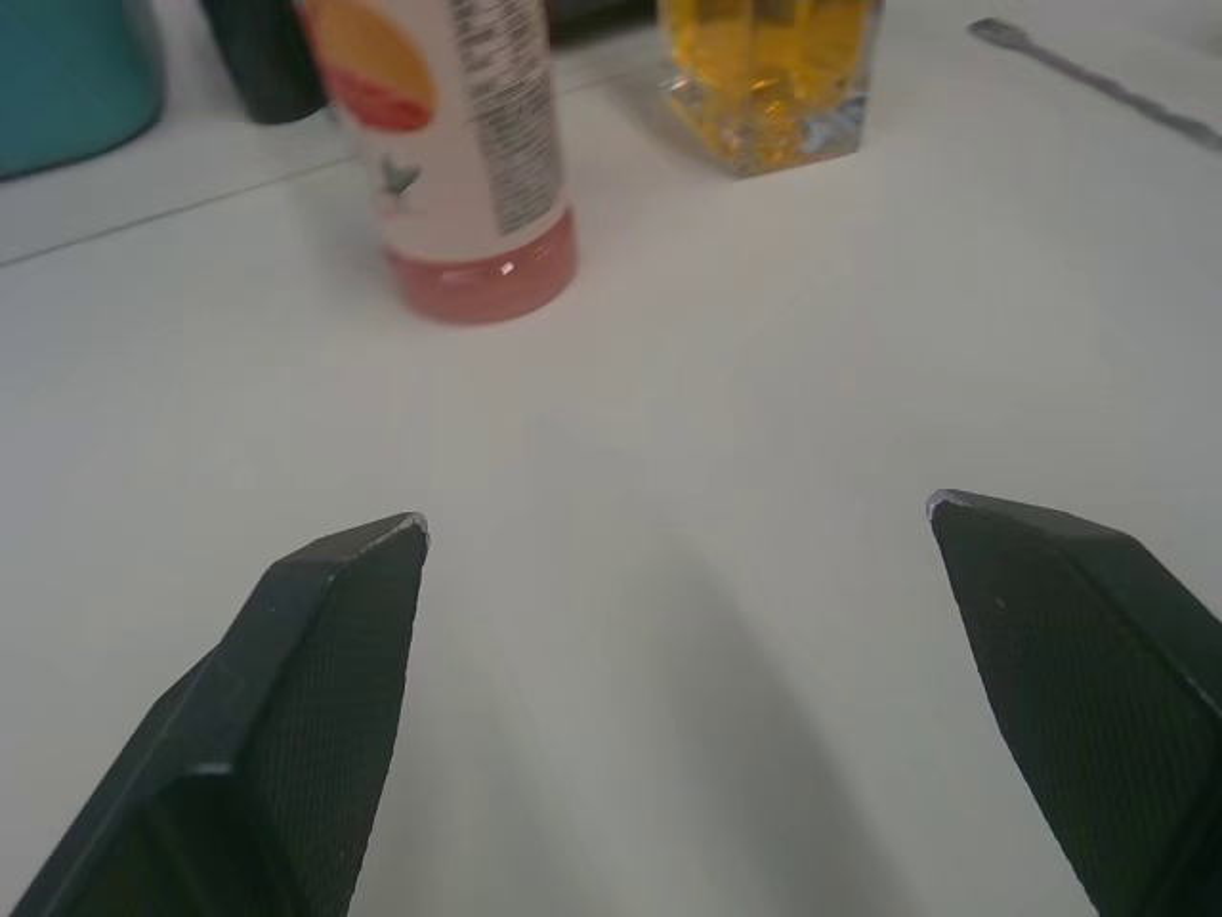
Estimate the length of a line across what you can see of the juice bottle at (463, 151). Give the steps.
Real span ≈ 5.3 cm
Edge pixels: (367, 164), (556, 139)
Span in pixels = sqrt((556 - 367)^2 + (164 - 139)^2) = 191 px
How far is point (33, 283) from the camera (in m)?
0.270
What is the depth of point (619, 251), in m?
0.247
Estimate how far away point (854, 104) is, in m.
0.273
